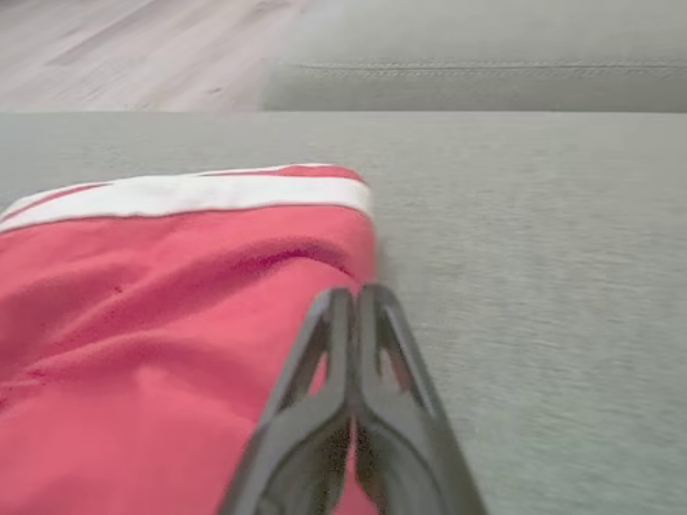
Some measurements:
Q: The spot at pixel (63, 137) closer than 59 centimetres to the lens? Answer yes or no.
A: Yes.
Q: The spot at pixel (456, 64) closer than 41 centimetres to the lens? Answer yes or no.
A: No.
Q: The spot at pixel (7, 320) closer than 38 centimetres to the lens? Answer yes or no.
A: Yes.
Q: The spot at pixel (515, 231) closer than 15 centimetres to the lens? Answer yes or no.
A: No.
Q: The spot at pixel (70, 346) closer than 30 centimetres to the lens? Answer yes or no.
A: Yes.
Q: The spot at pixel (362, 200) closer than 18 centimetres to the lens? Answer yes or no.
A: No.
